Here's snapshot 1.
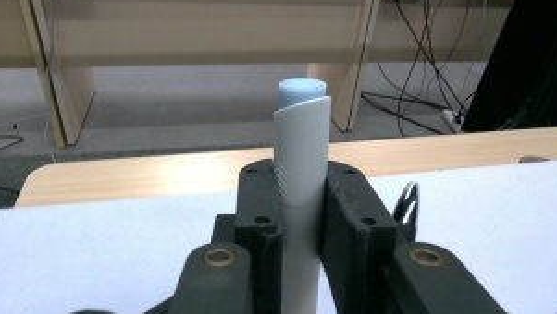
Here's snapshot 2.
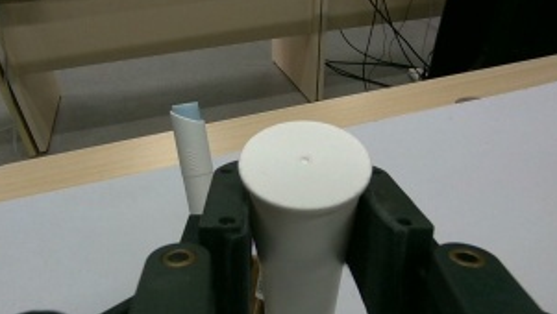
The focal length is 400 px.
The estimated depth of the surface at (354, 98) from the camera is 514 millimeters.
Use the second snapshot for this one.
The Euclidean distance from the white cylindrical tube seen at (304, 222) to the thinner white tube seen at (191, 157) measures 81 millimeters.
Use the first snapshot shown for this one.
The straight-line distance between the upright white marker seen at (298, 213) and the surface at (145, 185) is 313 millimeters.
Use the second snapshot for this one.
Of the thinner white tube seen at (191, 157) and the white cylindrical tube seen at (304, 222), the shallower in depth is the white cylindrical tube.
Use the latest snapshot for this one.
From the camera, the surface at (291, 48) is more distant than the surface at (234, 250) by 1920 millimeters.
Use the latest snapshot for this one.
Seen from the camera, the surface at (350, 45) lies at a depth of 2043 millimeters.
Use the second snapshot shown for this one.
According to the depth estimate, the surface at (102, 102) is 1952 millimeters from the camera.
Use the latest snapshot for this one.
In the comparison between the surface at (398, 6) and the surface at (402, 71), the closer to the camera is the surface at (398, 6).
